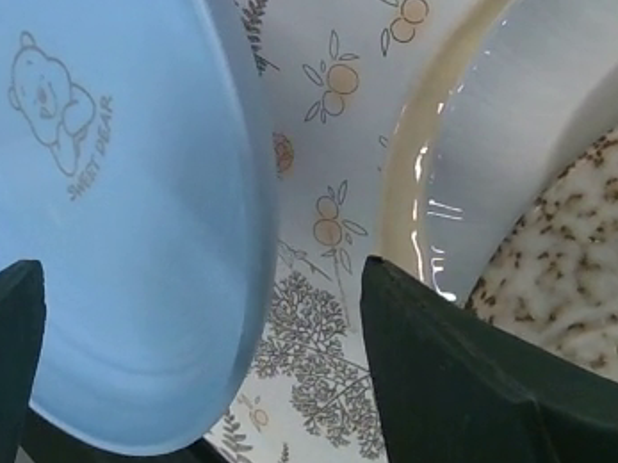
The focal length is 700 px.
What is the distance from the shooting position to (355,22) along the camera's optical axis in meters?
0.252

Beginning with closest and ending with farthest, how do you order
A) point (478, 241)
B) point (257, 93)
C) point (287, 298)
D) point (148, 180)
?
point (257, 93) → point (148, 180) → point (478, 241) → point (287, 298)

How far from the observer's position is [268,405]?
32.5 centimetres

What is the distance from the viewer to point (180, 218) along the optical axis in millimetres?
175

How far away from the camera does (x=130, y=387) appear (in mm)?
206

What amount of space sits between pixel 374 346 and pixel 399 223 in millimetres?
119

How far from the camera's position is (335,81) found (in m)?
0.262

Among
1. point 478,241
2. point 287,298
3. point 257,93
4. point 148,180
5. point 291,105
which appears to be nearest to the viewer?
point 257,93

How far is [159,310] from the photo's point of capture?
0.636 feet

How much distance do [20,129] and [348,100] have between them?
11.8cm

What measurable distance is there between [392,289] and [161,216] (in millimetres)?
74

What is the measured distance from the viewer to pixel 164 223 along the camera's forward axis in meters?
0.180

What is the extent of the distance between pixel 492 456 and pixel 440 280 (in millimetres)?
124

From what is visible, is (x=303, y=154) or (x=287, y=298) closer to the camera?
(x=303, y=154)

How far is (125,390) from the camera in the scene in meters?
0.207

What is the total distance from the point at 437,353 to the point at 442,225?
0.104 meters

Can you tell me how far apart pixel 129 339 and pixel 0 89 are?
0.088 meters

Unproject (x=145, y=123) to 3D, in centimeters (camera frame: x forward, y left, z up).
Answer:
(17.0, 4.1, 2.7)

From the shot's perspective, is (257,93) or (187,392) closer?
(257,93)

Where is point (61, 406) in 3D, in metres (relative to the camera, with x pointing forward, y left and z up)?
(0.215, 0.078, -0.055)

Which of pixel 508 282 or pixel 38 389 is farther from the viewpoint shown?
pixel 38 389

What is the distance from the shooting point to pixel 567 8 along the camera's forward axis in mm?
176

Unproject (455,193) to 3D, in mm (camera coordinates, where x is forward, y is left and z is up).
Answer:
(203, -40, 11)
